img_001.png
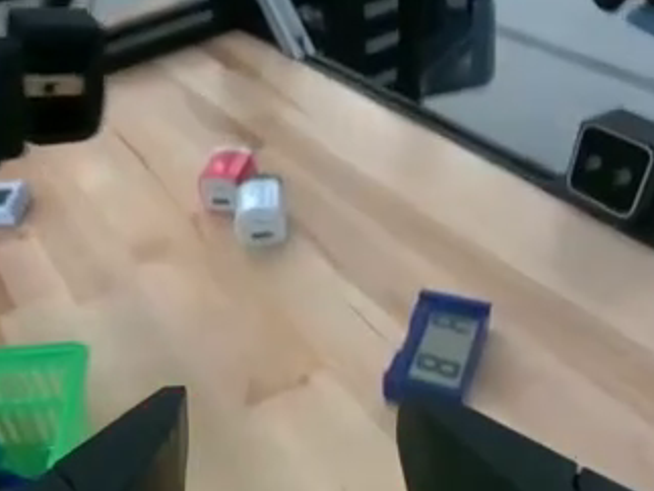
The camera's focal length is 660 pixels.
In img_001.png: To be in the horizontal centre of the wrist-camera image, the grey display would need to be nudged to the left.
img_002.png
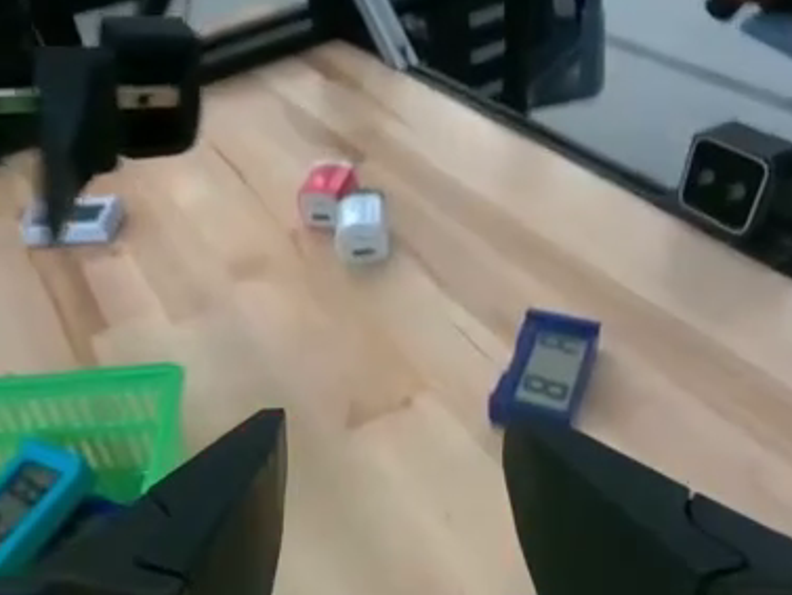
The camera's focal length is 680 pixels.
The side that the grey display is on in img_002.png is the right.
